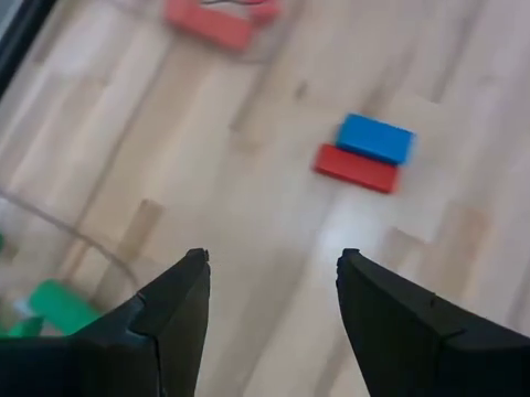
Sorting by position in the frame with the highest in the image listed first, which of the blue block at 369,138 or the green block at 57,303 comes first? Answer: the blue block
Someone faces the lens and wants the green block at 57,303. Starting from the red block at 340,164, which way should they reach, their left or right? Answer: right
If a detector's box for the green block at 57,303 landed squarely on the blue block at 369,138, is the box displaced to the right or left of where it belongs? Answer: right
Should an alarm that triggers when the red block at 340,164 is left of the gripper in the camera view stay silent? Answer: yes
